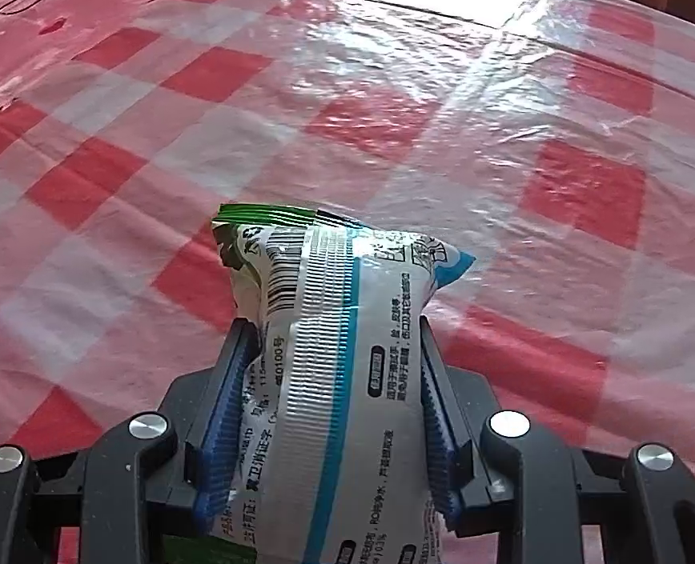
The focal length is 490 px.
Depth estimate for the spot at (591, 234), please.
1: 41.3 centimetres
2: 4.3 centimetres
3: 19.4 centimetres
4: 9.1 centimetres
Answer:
3
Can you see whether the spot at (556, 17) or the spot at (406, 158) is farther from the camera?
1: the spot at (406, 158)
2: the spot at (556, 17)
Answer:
2
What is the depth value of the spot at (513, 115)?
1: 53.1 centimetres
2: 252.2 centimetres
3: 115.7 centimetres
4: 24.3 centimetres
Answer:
4
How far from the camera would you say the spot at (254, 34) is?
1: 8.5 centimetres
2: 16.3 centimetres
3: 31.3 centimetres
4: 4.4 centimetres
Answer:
3
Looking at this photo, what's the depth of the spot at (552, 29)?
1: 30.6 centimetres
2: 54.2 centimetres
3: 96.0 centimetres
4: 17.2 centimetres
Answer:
1
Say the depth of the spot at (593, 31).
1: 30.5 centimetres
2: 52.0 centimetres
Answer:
1
